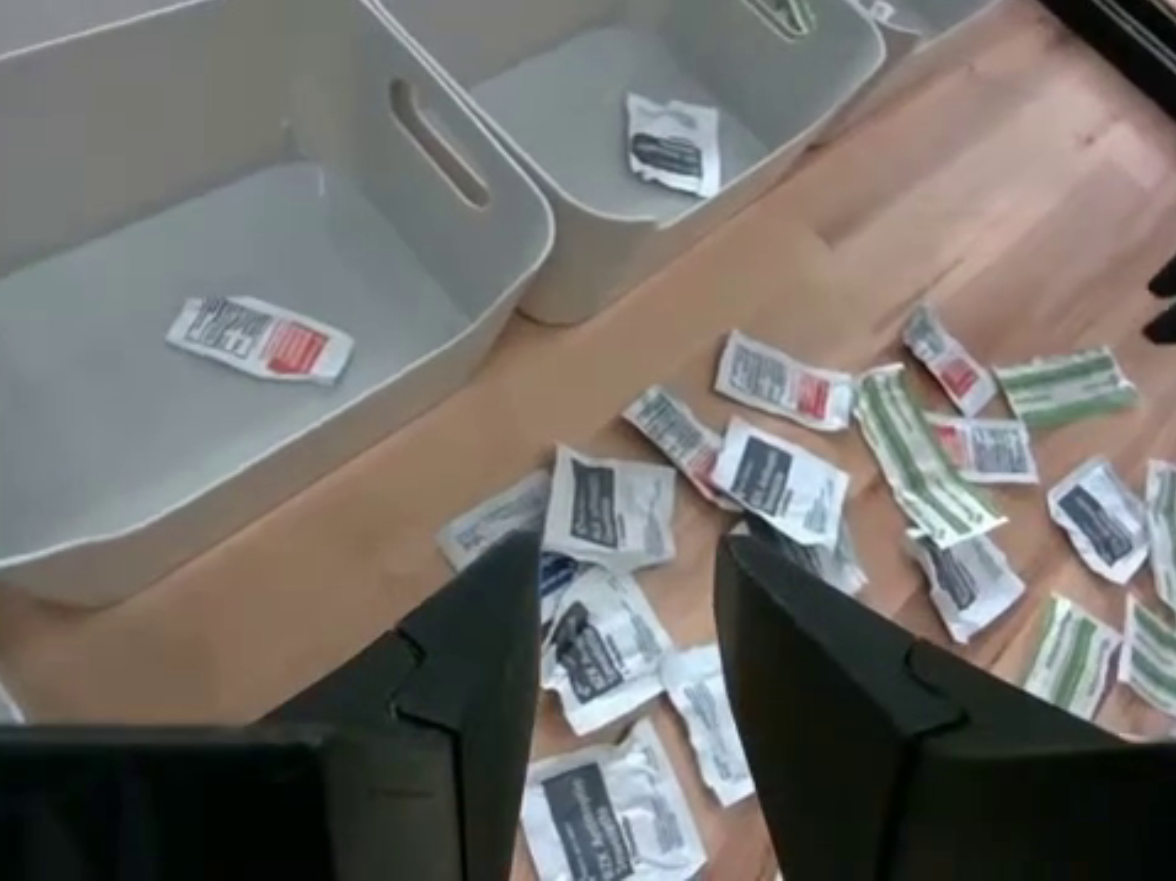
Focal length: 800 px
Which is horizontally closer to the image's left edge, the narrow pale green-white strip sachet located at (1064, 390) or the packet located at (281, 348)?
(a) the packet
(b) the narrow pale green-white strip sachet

(a) the packet

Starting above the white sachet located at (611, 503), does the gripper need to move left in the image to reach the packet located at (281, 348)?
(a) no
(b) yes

(b) yes

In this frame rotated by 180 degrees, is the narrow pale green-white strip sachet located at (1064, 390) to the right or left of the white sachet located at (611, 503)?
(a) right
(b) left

(b) left

